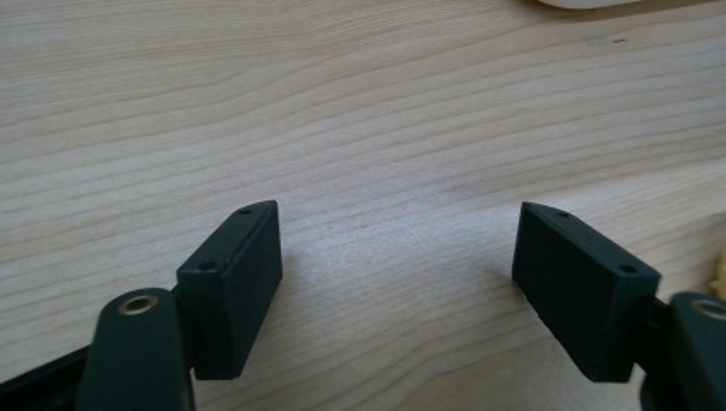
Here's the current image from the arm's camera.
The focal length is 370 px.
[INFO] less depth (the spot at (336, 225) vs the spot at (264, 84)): The spot at (336, 225).
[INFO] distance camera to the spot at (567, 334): 7.4 cm.
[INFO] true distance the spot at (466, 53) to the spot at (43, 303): 16.4 cm.
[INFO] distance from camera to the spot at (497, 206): 11.8 cm.
